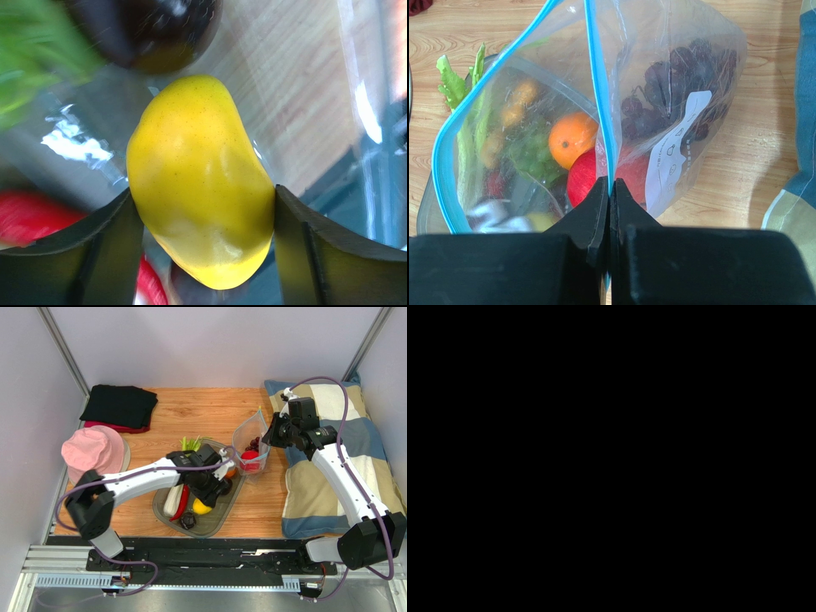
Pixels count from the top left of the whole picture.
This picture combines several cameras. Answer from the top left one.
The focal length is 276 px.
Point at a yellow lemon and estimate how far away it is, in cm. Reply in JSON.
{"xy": [202, 181], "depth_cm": 10.7}
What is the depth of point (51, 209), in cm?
15.8
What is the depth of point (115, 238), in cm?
9.0
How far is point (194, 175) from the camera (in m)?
0.107
